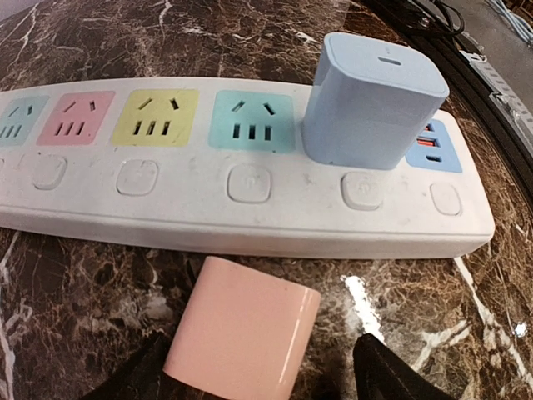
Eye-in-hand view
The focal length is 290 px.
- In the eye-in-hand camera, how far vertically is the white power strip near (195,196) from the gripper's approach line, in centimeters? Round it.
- up by 5 cm
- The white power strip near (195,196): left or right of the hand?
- left
